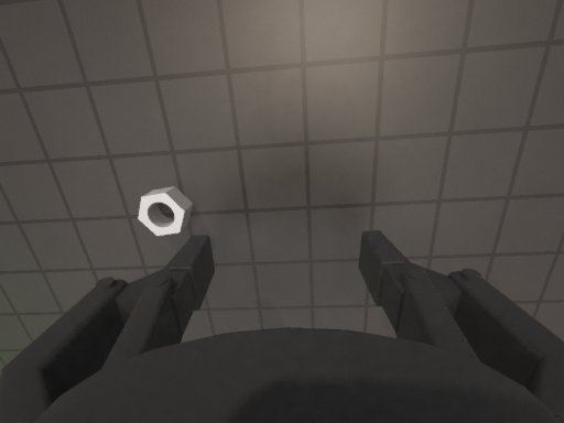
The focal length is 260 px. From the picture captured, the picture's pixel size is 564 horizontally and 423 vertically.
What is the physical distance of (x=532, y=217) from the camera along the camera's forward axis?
11.8 centimetres

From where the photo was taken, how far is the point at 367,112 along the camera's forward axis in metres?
0.10

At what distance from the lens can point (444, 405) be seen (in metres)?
0.02

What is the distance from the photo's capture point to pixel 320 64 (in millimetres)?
99

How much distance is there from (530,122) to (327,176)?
82 millimetres

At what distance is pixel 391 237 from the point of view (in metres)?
0.12

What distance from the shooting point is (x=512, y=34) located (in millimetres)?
93

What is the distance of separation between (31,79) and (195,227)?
8.9 centimetres

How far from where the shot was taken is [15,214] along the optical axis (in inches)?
5.13

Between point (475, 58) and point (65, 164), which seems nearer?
point (475, 58)

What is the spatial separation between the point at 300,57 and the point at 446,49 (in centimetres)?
5.4

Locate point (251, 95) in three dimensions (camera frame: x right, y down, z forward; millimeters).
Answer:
(-12, -47, 105)

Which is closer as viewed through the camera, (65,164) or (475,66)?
(475,66)

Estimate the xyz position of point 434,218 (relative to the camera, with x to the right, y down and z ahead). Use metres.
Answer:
(0.071, 0.003, 0.121)

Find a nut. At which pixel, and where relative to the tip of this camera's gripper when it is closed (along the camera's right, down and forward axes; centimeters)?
(155,215), offset (-6.1, -1.5, 1.6)

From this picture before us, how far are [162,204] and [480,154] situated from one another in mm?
144

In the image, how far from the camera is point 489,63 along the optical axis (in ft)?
0.32
